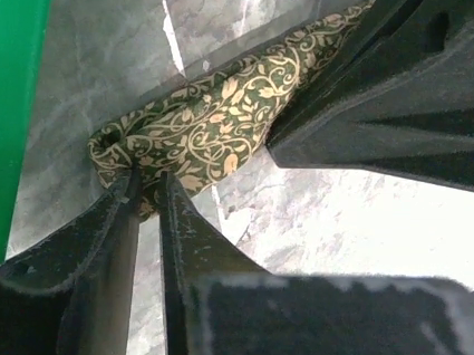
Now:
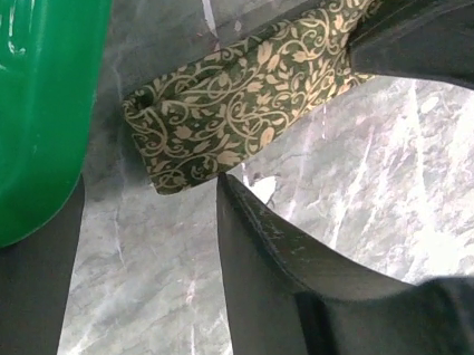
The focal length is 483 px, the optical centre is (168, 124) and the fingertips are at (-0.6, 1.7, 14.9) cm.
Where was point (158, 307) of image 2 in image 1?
[140, 345]
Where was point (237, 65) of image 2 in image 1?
[201, 101]
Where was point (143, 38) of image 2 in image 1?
[112, 82]
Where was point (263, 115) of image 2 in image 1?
[225, 142]
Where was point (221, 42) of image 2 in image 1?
[189, 80]
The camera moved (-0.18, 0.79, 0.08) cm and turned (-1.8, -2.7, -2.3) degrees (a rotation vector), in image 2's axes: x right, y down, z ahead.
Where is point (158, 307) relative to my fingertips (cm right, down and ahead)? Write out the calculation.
Same point in image 1: (140, 345)
Lens distortion: small
With the camera's turn undone = (140, 345) rotated by (1.8, 2.7, 2.3) degrees = (155, 326)
Disparity in y = 326 - 307 = 19 px
Pixels from centre = 326 - 124 = 202 px
Depth = (focal length * move down - pixels from centre * move ahead) / disparity = (483 * 0.79 - 202 * 0.08) / 19 = (381.57 - 16.16) / 19 = 365.41 / 19 = 19.2 cm
Right of the camera = (x - centre x) * depth / focal length = (158 - 168) * 19.2 / 483 = -0.4 cm
Down from the camera = (y - centre y) * depth / focal length = (307 - 124) * 19.2 / 483 = 7.3 cm
Offset = (right, down, depth) - fingertips = (-0.4, 7.3, 19.2) - (-0.6, 1.7, 14.9) = (0.2, 5.6, 4.3) cm
Between the fingers? no
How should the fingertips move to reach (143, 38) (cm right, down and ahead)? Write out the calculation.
Same point in image 1: (112, 82)
Lens distortion: small
With the camera's turn undone = (112, 82) rotated by (1.8, 2.7, 2.3) degrees = (137, 65)
Disparity in y = 65 - 38 = 27 px
Pixels from centre = 65 - 124 = -59 px
Depth = (focal length * move down - pixels from centre * move ahead) / disparity = (483 * 0.79 - (-59) * 0.08) / 27 = (381.57 - (-4.72)) / 27 = 386.29 / 27 = 14.3 cm
Right of the camera = (x - centre x) * depth / focal length = (143 - 168) * 14.3 / 483 = -0.7 cm
Down from the camera = (y - centre y) * depth / focal length = (38 - 124) * 14.3 / 483 = -2.5 cm
Offset = (right, down, depth) - fingertips = (-0.7, -2.5, 14.3) - (-0.6, 1.7, 14.9) = (-0.1, -4.2, -0.6) cm
Between the fingers? no
